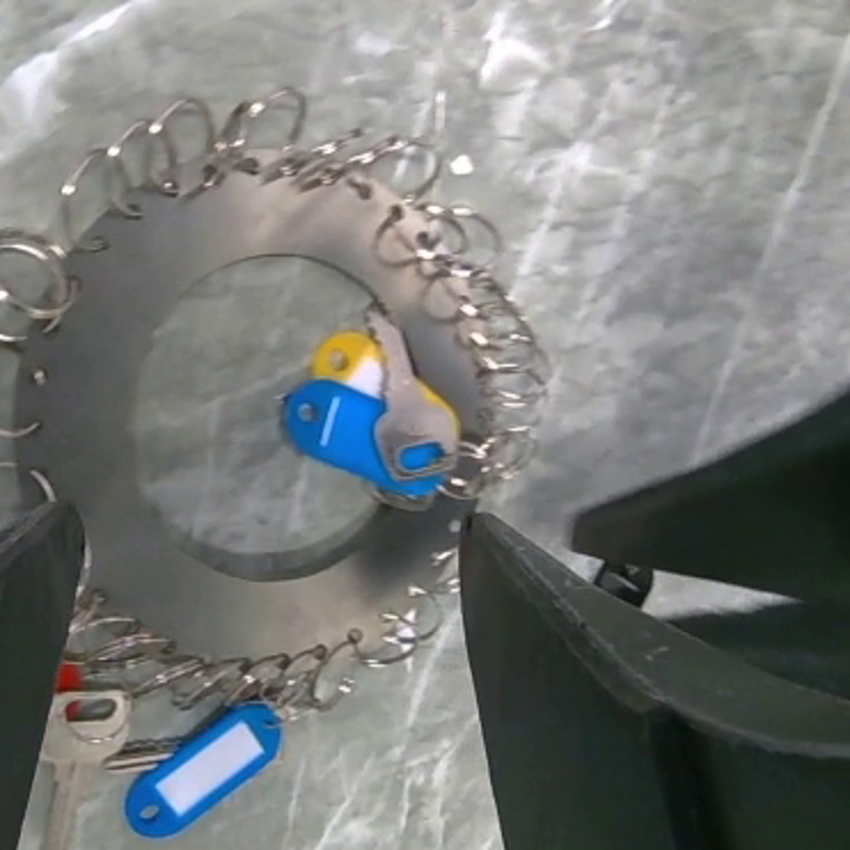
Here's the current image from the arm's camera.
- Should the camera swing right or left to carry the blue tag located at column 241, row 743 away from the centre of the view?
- Right.
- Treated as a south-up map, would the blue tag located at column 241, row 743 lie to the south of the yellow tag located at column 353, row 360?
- No.
